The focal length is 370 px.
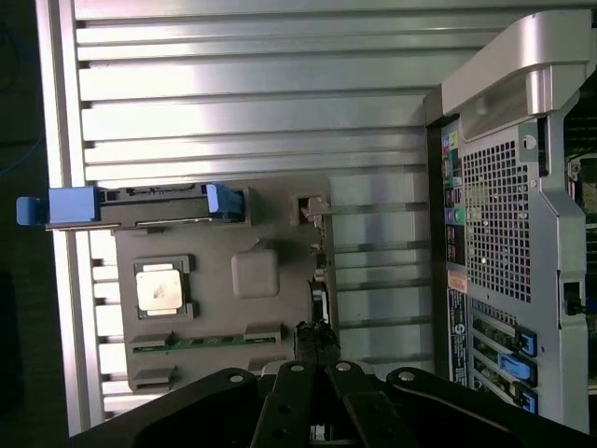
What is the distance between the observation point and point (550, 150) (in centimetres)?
22.6

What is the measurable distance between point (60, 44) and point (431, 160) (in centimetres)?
39.1

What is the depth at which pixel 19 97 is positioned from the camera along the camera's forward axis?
3.805 ft

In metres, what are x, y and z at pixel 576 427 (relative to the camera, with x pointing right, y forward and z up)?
(0.168, 0.219, -0.120)

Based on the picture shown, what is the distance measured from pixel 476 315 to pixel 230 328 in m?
0.24

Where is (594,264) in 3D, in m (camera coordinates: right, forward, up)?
(0.300, 0.367, -0.037)

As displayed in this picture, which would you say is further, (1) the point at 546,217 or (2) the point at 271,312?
(2) the point at 271,312

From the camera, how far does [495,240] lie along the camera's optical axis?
28.0 cm

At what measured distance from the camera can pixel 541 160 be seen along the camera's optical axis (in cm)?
22.9

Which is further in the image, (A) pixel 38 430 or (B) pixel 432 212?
(A) pixel 38 430

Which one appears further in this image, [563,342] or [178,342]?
[178,342]

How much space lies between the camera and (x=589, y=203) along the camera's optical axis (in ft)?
1.20

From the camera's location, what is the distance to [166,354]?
0.35 meters

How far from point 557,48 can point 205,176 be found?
298 mm

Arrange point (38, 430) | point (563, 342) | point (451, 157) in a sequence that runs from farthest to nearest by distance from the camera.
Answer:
1. point (38, 430)
2. point (451, 157)
3. point (563, 342)

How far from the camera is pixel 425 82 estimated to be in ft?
1.22

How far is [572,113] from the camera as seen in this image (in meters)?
0.36

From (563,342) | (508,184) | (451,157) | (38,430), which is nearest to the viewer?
(563,342)

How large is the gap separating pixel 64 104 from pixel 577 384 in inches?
19.11

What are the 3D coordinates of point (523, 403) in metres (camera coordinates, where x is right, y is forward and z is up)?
(0.159, 0.256, -0.124)

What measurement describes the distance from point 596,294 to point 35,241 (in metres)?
1.43

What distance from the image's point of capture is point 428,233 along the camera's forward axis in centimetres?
37.9

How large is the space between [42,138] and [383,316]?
1.25m
